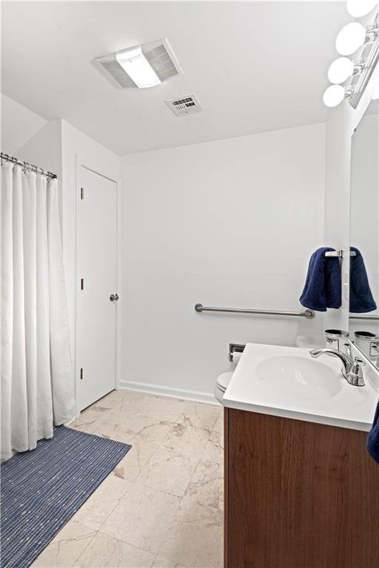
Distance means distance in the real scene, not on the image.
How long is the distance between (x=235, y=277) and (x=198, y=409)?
1.20 metres

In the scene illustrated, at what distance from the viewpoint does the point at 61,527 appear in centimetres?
127

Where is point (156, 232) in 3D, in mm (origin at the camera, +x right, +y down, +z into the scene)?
(-316, -493, 2562)

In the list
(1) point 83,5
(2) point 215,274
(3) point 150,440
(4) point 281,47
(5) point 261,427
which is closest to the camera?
(5) point 261,427

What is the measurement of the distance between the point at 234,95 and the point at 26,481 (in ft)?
8.77

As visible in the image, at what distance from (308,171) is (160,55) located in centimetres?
132

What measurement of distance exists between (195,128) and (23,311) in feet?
6.15

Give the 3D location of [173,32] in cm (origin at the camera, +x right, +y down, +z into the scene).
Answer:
(-8, -119, 126)

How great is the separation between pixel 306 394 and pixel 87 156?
93.6 inches

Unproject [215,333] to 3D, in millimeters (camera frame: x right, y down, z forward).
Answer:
(237, 450, 2408)

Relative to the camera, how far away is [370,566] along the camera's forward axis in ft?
2.48

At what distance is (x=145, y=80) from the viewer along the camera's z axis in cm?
155

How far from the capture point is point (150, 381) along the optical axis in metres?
2.65

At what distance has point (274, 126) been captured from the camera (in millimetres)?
2115

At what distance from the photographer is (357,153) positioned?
4.27 ft

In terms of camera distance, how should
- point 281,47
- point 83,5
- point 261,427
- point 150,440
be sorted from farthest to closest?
point 150,440 → point 281,47 → point 83,5 → point 261,427

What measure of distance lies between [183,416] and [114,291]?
1.32m

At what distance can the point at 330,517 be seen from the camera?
2.57 ft

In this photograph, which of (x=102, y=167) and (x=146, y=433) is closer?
(x=146, y=433)

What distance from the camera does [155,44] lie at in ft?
4.31

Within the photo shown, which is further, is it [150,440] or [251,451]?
[150,440]

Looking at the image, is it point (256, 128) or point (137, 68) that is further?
point (256, 128)

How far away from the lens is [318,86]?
1.64 metres
